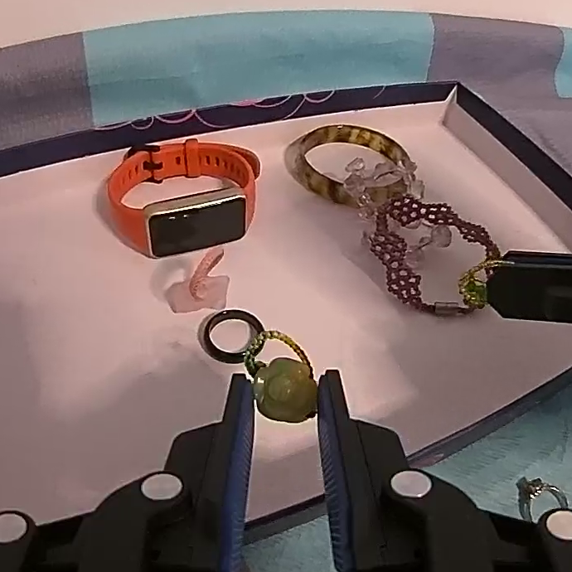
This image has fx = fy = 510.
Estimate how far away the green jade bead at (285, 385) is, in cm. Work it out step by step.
Actual span: about 1.6 cm
Endpoints: (285, 357), (285, 421)
Span in the image = 421 - 357 = 64 px
Distance = focal length * actual span / span in the image = 510 * 1.6 / 64 = 12.8 cm
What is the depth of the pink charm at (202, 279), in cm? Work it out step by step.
Actual span: about 2.1 cm
Endpoints: (175, 283), (227, 277)
Span in the image = sqrt((227 - 175)^2 + (283 - 277)^2) = 52 px
Distance = focal length * actual span / span in the image = 510 * 2.1 / 52 = 20.6 cm
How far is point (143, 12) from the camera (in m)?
0.286
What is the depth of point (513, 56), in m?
0.397
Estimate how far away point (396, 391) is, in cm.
17.7
